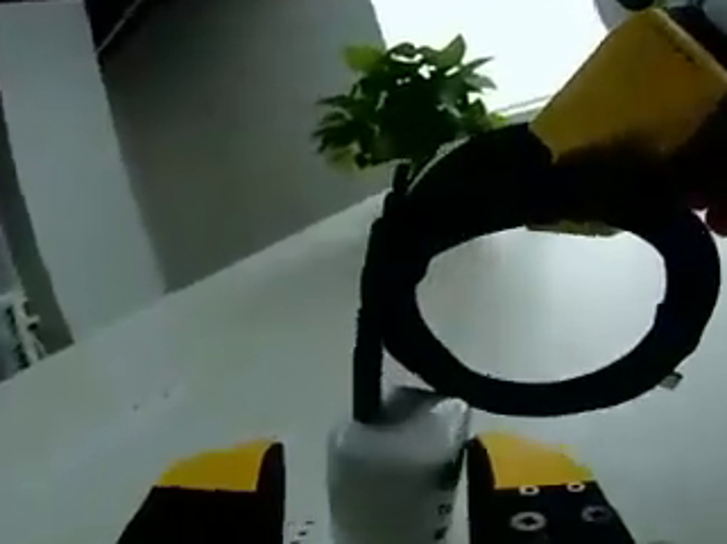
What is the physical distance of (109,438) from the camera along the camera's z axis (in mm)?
365

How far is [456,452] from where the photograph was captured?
4.83 inches

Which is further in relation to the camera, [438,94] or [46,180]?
[46,180]

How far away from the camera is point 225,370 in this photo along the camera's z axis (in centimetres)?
45.5

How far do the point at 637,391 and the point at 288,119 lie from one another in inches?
108.81

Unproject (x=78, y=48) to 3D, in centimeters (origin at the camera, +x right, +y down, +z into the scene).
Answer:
(-184.6, -137.7, 243.1)

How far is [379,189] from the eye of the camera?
2.55 m

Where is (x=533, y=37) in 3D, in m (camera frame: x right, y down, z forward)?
(0.781, -1.048, 1.895)

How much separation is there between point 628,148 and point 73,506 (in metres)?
0.37

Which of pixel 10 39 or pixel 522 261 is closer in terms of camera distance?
pixel 522 261

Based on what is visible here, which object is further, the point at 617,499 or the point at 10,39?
the point at 10,39

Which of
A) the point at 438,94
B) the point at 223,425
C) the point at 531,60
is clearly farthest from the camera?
the point at 531,60

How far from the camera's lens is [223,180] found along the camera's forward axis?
3100 millimetres

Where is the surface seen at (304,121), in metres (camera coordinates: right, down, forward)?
(-0.337, -0.853, 2.624)

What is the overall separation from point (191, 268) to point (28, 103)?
1807 mm

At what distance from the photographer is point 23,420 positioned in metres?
0.46

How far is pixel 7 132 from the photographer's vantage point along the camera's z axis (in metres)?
2.09

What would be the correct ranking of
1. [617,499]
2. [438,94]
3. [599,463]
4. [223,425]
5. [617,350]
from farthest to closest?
[438,94], [223,425], [617,350], [599,463], [617,499]

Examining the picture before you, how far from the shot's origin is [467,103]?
2.679 ft

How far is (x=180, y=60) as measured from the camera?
2.94 meters

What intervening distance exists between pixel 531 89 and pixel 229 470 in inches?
88.23

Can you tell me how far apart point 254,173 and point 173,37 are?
121.3cm

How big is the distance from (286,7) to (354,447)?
9.154 feet
